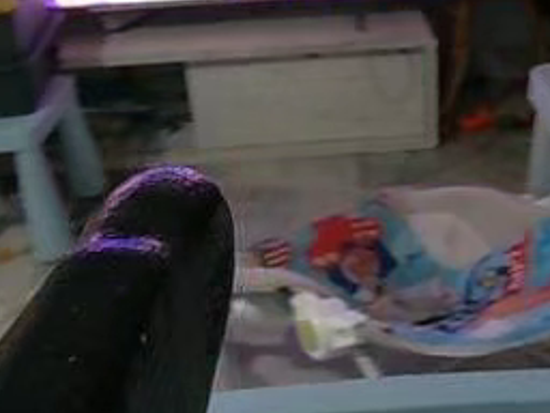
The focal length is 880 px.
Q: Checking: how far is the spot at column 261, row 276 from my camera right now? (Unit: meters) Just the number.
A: 1.21
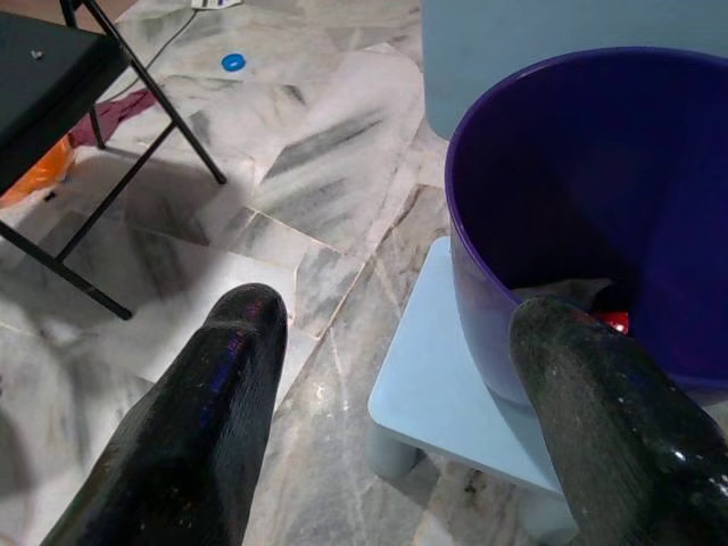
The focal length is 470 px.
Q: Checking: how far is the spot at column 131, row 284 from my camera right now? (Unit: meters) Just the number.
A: 1.03
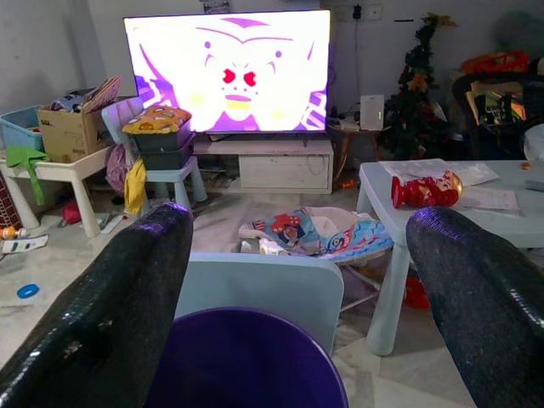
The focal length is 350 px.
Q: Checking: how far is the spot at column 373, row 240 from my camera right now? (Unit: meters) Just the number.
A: 1.05
